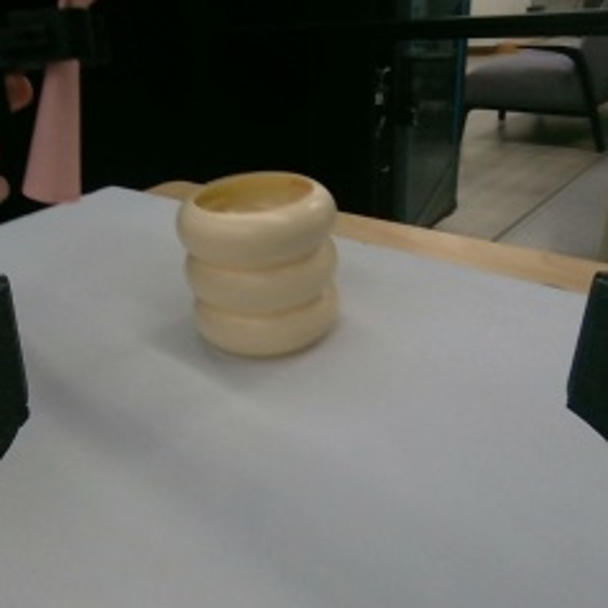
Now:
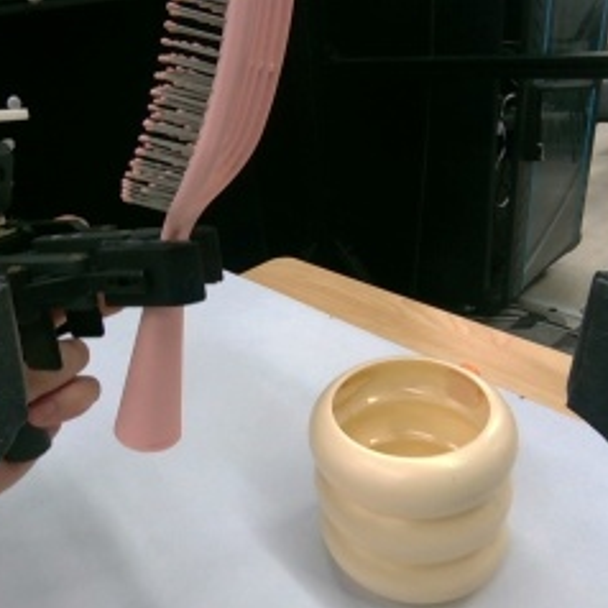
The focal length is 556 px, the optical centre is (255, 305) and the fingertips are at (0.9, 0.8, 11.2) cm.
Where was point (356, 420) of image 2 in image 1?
[217, 207]
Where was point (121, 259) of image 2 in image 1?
[25, 19]
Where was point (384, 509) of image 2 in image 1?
[241, 263]
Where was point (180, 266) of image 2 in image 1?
[75, 26]
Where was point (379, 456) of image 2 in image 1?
[232, 217]
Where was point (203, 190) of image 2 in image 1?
out of view
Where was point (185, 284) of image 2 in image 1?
[79, 43]
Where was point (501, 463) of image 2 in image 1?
[322, 217]
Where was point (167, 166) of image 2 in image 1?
out of view
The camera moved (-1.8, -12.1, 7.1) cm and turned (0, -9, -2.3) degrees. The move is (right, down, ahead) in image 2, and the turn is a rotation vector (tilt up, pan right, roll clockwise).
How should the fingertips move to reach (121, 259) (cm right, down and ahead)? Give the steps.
In image 1: (25, 19)
Lens distortion: small
Corrected for the turn = (25, 19) rotated by (0, 9, 2.3) degrees = (133, 26)
Disparity in y = 26 - 259 = -233 px
Pixels from centre = 26 - 305 = -279 px
Depth = (focal length * move down - pixels from centre * move ahead) / disparity = (556 * (-12.1) - (-279) * 7.1) / (-233) = (-6727.6 - (-1980.9)) / (-233) = -4746.7 / (-233) = 20.4 cm
Right of the camera = (x - centre x) * depth / focal length = (121 - 255) * 20.4 / 556 = -4.9 cm
Down from the camera = (y - centre y) * depth / focal length = (259 - 305) * 20.4 / 556 = -1.7 cm
Offset = (right, down, depth) - fingertips = (-4.9, -1.7, 20.4) - (0.9, 0.8, 11.2) = (-5.8, -2.5, 9.2) cm
Would the fingertips close on that exact spot? no
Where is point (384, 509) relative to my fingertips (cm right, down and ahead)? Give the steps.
In image 1: (241, 263)
Lens distortion: small
Corrected for the turn = (241, 263) rotated by (0, 9, 2.3) degrees = (330, 264)
Disparity in y = 264 - 509 = -245 px
Pixels from centre = 264 - 305 = -41 px
Depth = (focal length * move down - pixels from centre * move ahead) / disparity = (556 * (-12.1) - (-41) * 7.1) / (-245) = (-6727.6 - (-291.1)) / (-245) = -6436.5 / (-245) = 26.3 cm
Right of the camera = (x - centre x) * depth / focal length = (384 - 255) * 26.3 / 556 = 6.1 cm
Down from the camera = (y - centre y) * depth / focal length = (509 - 305) * 26.3 / 556 = 9.6 cm
Offset = (right, down, depth) - fingertips = (6.1, 9.6, 26.3) - (0.9, 0.8, 11.2) = (5.2, 8.8, 15.1) cm
Would the fingertips close on that exact spot? no
